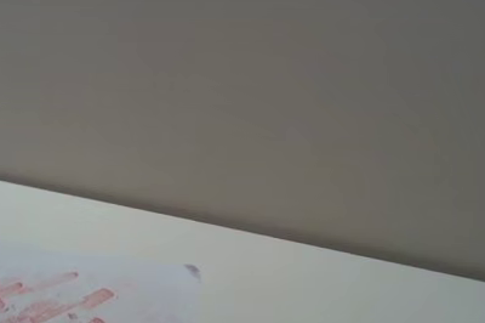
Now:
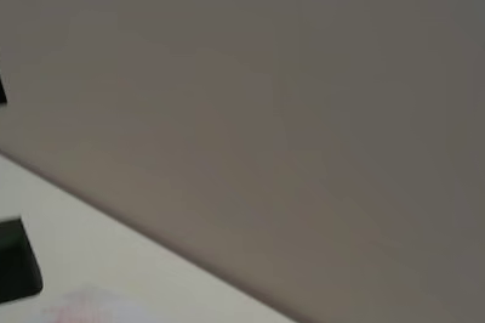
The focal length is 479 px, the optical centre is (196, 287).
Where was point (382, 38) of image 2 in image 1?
out of view
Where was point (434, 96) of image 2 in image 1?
out of view
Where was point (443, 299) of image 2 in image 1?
[140, 140]
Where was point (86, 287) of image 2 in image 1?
out of view
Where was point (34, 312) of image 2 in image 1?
out of view
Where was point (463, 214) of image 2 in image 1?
[122, 64]
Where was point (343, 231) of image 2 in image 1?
[57, 109]
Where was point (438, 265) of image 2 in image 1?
[126, 113]
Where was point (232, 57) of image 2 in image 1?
out of view
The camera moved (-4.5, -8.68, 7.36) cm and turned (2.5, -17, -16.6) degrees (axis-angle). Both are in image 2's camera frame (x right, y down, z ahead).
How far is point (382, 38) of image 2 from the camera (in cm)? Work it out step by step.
Same point in image 1: out of view, so can't triangulate
Depth ≈ 21.4 cm
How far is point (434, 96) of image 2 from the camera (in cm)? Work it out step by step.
Same point in image 1: out of view, so can't triangulate
Depth ≈ 21.0 cm
